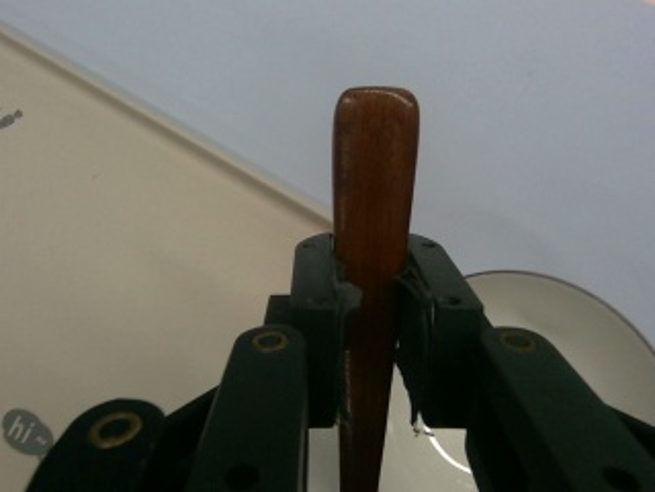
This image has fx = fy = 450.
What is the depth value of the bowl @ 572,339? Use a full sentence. From the lens, the bowl @ 572,339 is about 186 mm away.
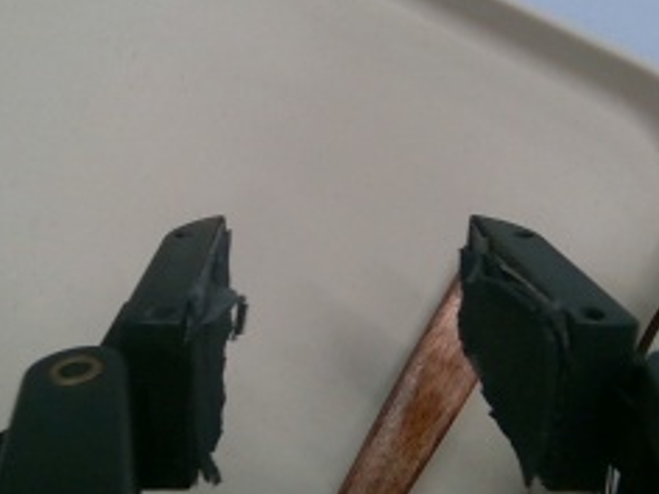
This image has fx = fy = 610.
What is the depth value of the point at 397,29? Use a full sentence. From the lens, the point at 397,29 is about 182 mm away.
